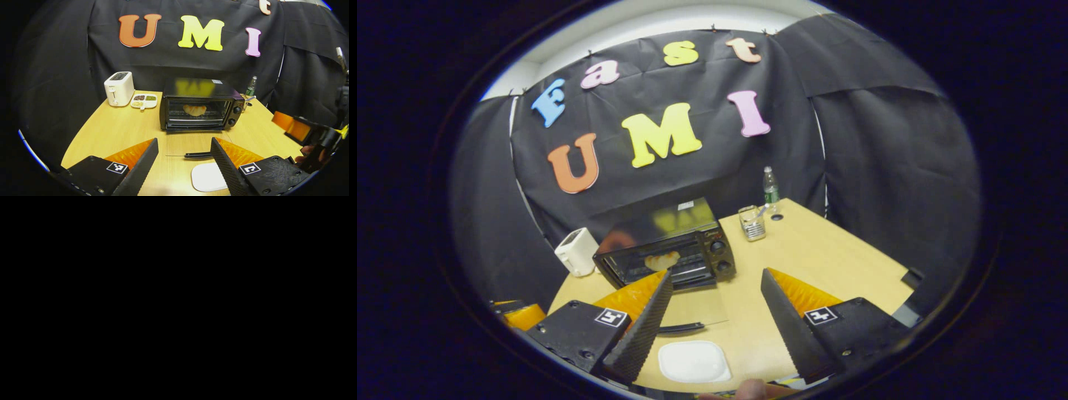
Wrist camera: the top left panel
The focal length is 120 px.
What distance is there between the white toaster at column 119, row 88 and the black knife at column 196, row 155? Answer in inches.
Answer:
18.8 inches.
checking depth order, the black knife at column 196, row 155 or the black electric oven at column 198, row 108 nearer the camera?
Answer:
The black knife.
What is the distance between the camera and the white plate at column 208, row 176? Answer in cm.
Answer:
26.7 centimeters.
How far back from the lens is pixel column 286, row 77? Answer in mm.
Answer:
648 millimeters.
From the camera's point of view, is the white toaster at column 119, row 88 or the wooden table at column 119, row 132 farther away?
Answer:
The white toaster.
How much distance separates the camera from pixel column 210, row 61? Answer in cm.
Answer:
80.1 centimeters.
